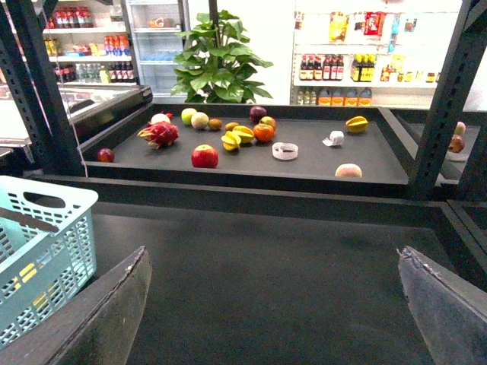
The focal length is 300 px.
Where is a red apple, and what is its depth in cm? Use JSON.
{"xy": [205, 155], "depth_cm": 105.6}
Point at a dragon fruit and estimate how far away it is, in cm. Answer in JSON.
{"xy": [161, 133], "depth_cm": 123.5}
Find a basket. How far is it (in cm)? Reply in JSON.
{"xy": [46, 266], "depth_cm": 50.3}
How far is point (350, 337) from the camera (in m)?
0.534
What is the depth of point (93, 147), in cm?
114.4
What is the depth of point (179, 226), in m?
0.814
